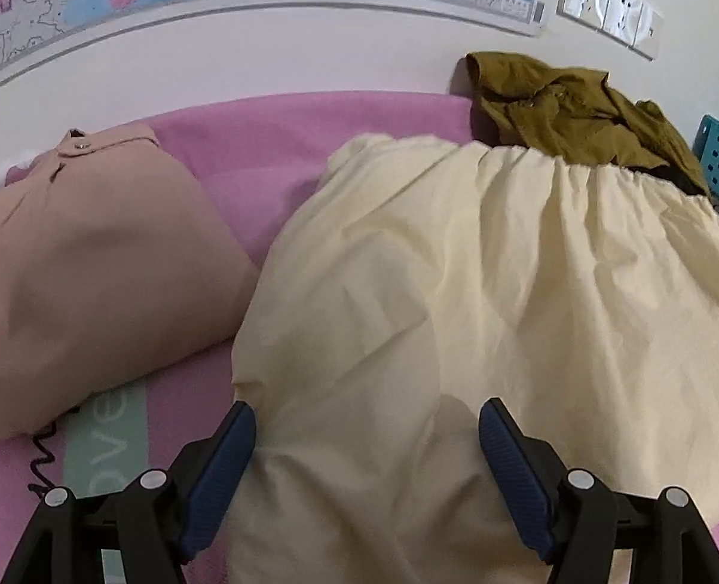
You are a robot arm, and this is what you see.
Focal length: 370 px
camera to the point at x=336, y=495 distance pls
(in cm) I'd say 9 centimeters.
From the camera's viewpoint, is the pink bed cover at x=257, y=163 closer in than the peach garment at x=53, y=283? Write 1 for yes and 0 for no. 0
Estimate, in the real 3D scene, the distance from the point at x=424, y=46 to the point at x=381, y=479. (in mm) That's roughly 392 millimeters.
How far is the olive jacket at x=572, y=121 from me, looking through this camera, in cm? Depth: 33 centimeters.
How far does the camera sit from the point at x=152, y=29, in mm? Roughly 227 millimeters from the viewpoint.
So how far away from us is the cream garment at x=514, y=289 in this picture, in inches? Looks like 6 inches.
